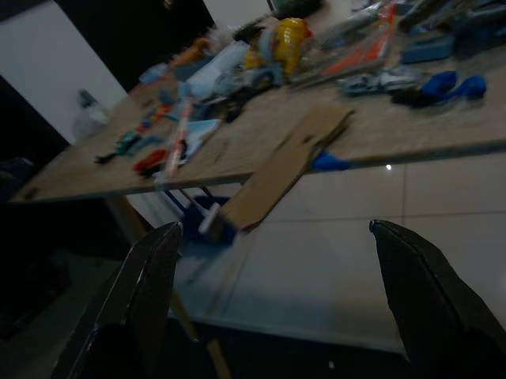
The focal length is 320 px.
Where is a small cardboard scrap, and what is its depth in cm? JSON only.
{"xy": [324, 122], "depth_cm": 29.7}
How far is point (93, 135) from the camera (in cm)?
81.3
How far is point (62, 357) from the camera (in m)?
0.065
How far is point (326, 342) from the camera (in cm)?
90.2
